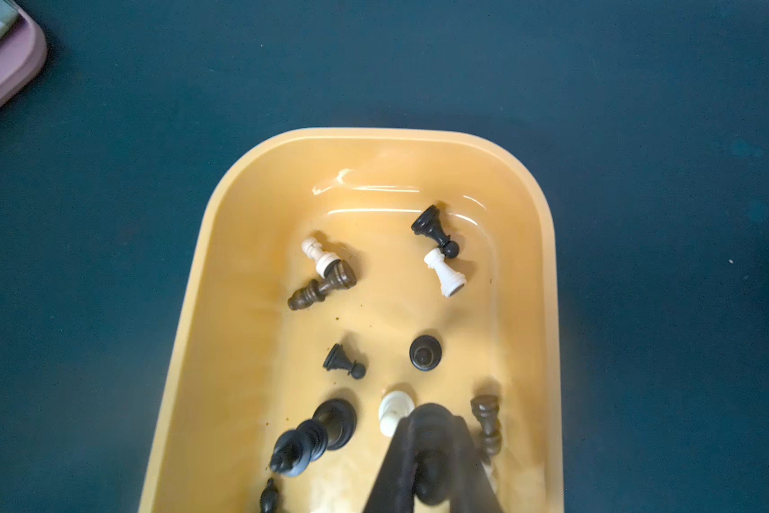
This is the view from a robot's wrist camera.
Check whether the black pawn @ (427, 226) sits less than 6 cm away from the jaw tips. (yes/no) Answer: No
